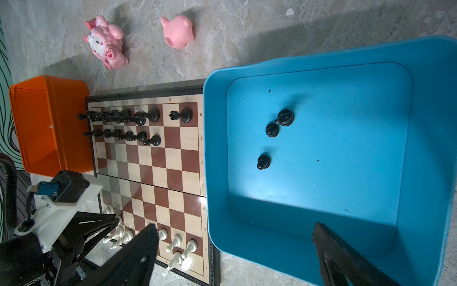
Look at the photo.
(1) Determine, in the wrist camera frame, whether the TCP must shift up or down to point straight at the pink kitty figurine at (103, 38).
Solution: up
(2) How much left-right adjustment before the fingers are lined up with the board at (151, 178)? (in inches) Leave out the unit. Count right as positive.
Solution: -5.4
(3) From the tips of the fingers, how far forward along the approach axis is the pink kitty figurine at (103, 38)? (in inches) Leave out the unit.
Solution: 8.8
(4) Sideways, where's the pink kitty figurine at (103, 38) compared to the fingertips? (in inches) Leave out the unit. Use signs: + is right.
Solution: -7.7
(5) Is 6 inches more than the distance from the fingertips to the orange tray at (61, 142)?
Solution: no
(6) Fingertips to the blue tray at (360, 172): how far? (in inches) Leave out the unit.
Solution: 5.8
